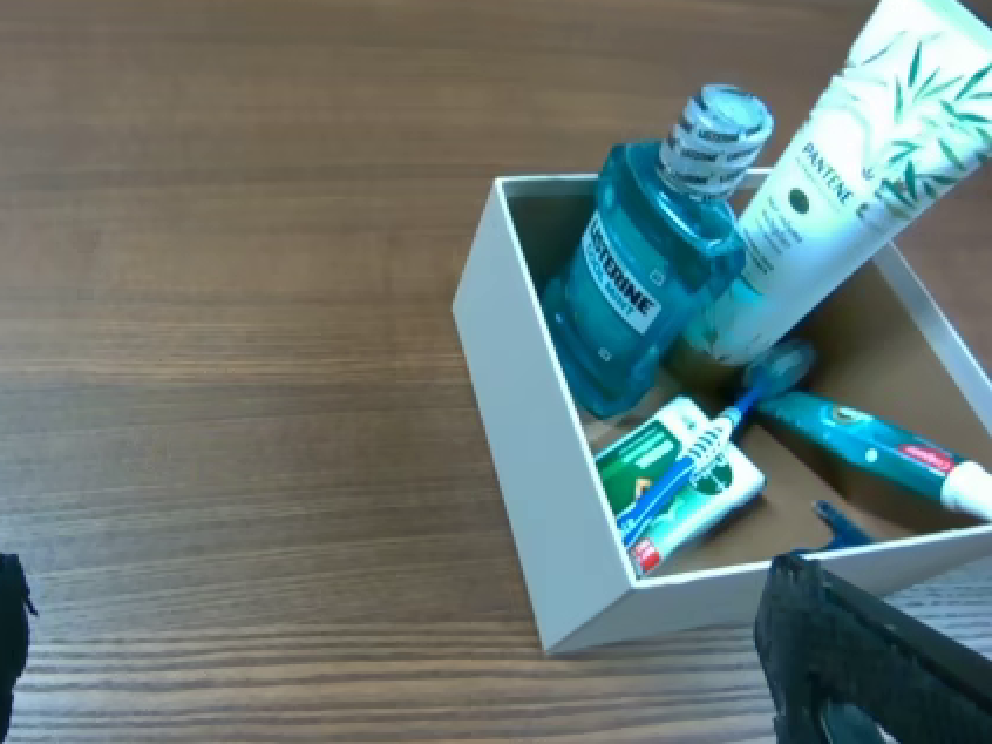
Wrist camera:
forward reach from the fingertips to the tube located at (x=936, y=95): 20.6 centimeters
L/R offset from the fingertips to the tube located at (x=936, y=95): Right 19.2 centimeters
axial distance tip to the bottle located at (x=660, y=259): 21.5 centimeters
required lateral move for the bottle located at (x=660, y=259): Right
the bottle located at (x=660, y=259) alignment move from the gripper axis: Right 10.6 centimeters, down 3.9 centimeters
